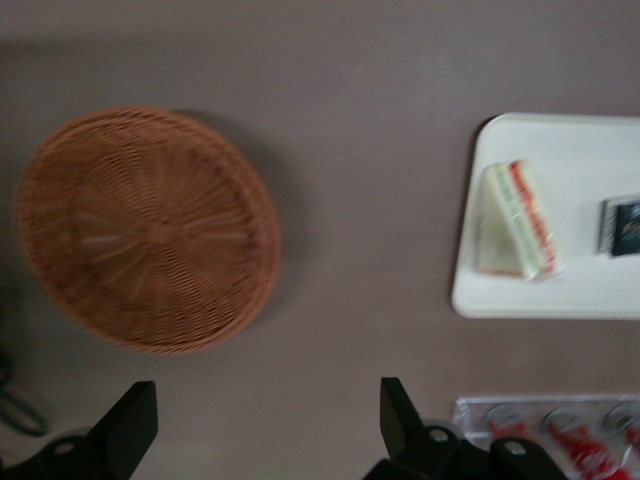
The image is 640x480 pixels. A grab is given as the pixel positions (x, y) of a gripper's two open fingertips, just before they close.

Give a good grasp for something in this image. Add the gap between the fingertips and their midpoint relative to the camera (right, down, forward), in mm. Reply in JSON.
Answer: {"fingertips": [[526, 288], [555, 219]], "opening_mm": 78, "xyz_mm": [226, 11, 400]}

